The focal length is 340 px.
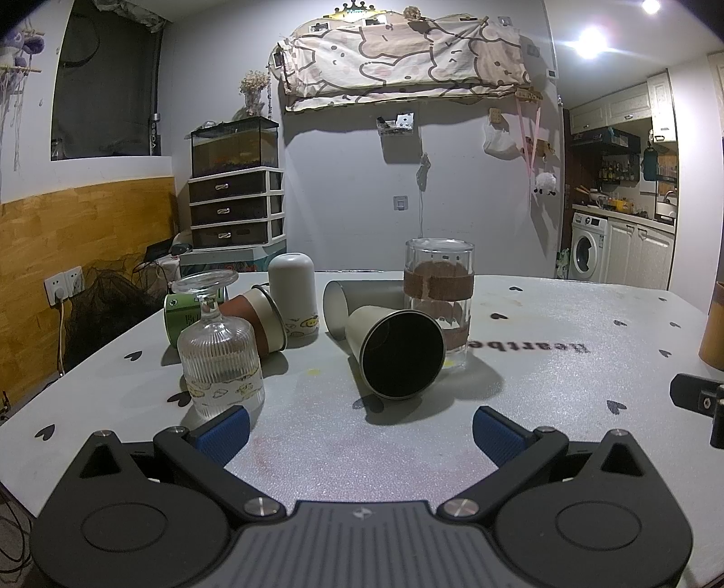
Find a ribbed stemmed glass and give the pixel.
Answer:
(222, 362)

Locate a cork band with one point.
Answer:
(451, 288)

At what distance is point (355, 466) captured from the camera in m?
0.232

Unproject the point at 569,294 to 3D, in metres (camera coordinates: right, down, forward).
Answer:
(0.418, -0.072, 0.585)

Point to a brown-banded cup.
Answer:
[260,324]

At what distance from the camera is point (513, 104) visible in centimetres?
97.9

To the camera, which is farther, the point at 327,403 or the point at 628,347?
the point at 628,347

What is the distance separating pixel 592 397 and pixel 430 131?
115.2 centimetres

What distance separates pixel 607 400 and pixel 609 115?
3.009 m

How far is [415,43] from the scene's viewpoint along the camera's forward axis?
3.042 ft

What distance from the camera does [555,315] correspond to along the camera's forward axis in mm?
485

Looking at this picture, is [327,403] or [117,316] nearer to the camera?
[327,403]

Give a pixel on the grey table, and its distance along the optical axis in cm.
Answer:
[543, 362], 35.7 cm

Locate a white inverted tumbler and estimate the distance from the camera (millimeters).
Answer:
(293, 296), 423 millimeters

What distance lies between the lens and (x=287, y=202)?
1284 millimetres

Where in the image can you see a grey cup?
(358,301)

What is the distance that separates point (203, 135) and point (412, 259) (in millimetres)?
1172

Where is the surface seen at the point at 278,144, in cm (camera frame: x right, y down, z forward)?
(-33.0, -74.6, 118.9)

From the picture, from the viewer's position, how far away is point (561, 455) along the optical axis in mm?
80

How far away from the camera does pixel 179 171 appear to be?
4.129 feet

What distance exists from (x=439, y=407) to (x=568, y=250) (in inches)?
133.81

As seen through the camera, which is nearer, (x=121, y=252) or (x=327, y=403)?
(x=327, y=403)

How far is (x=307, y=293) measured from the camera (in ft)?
1.413
